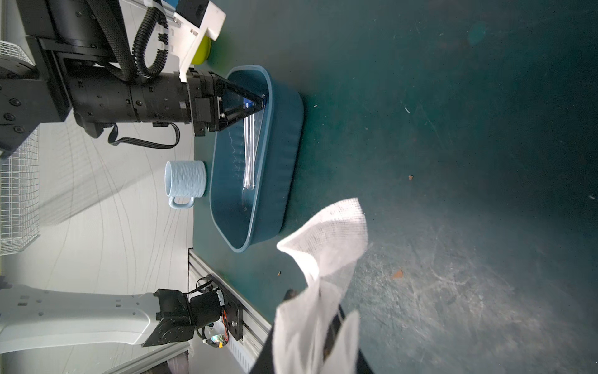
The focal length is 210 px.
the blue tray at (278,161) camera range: 10.9 inches
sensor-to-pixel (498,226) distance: 5.8 inches
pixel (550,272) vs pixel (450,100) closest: Pixel (550,272)
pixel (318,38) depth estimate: 11.1 inches
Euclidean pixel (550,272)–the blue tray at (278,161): 9.9 inches
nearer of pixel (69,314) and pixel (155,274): Pixel (69,314)
